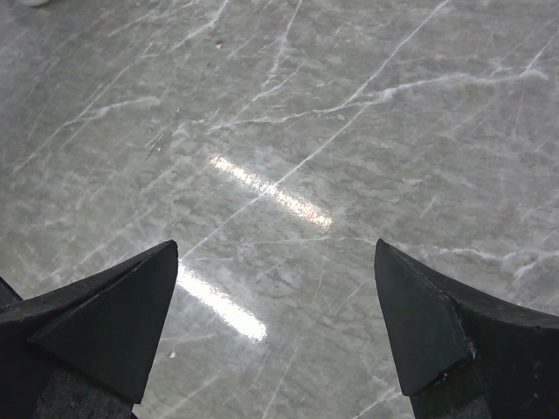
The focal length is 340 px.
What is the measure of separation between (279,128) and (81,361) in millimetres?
343

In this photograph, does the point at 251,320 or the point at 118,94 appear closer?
the point at 251,320

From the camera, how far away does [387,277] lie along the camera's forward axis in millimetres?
130

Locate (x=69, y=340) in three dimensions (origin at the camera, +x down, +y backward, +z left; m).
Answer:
(0.030, -0.076, 0.049)

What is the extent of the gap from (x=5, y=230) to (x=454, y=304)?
584 millimetres

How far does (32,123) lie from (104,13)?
203mm

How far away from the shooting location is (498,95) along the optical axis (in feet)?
1.114

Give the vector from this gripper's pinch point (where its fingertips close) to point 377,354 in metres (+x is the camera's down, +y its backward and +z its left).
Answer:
(0.116, -0.161, -0.089)

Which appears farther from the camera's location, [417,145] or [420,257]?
[417,145]

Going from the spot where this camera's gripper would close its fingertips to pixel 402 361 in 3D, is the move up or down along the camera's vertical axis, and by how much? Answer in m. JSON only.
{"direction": "down", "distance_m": 0.033}

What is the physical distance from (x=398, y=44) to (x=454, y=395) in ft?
1.280

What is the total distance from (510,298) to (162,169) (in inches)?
15.48

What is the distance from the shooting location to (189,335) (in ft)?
1.190

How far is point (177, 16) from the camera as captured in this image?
0.487m

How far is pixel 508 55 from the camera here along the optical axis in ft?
1.138

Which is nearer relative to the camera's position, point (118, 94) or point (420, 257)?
point (420, 257)

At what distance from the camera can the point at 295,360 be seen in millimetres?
328

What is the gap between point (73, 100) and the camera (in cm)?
50.1

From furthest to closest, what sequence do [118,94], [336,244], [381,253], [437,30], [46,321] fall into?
[118,94] → [437,30] → [336,244] → [381,253] → [46,321]

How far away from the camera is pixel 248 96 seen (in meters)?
0.419

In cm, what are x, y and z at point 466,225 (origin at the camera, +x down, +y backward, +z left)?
(1.7, -31.8, -16.8)

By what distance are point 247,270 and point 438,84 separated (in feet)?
0.923

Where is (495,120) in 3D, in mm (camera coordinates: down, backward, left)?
(-85, -334, -206)

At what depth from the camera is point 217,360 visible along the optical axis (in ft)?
1.143

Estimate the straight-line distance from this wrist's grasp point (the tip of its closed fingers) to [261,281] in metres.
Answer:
0.216

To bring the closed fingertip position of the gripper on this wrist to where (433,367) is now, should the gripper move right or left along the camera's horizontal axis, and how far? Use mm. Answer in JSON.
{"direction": "right", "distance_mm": 44}

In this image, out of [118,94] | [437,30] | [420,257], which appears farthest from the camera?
[118,94]
